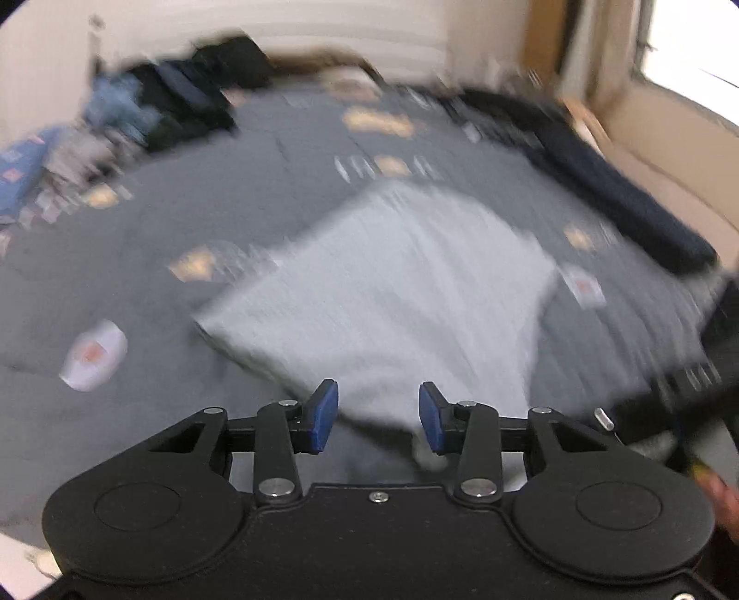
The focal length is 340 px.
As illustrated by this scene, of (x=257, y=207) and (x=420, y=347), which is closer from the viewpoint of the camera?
(x=420, y=347)

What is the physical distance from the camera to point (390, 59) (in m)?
1.50

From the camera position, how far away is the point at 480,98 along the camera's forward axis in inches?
35.23

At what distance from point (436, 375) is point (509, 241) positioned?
0.23m

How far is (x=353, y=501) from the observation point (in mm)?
61

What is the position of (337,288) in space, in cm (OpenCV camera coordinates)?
(-3.5, -1.9, 30.3)

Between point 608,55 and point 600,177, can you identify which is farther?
point 608,55

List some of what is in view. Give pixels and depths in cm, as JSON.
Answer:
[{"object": "dark grey patterned bedspread", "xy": [139, 300], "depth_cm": 28.9}, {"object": "dark garment", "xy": [614, 180], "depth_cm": 59.2}, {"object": "light grey garment", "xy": [393, 286], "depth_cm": 31.1}]

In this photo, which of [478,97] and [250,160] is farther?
[478,97]

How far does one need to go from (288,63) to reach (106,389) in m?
1.42

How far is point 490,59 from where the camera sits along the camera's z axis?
166.0cm

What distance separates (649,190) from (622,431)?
5.403ft

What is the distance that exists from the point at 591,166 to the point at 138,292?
33.07 inches

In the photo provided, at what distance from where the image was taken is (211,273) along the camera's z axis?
33.1 centimetres

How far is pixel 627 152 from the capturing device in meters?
1.31

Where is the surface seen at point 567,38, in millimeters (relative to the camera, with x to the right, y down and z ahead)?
(1042, -1499, 1262)

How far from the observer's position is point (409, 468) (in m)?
0.22

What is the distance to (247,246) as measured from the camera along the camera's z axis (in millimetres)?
376
